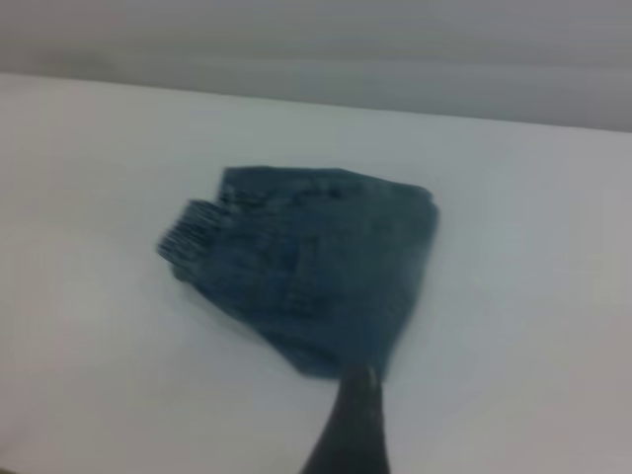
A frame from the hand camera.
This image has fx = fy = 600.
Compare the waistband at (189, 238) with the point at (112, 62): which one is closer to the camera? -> waistband at (189, 238)
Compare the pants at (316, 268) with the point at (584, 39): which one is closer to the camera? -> pants at (316, 268)
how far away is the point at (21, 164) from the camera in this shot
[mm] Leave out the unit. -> 873
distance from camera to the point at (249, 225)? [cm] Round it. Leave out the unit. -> 67
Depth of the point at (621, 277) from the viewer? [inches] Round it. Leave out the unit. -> 25
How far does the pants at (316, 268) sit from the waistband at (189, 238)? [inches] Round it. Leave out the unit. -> 6
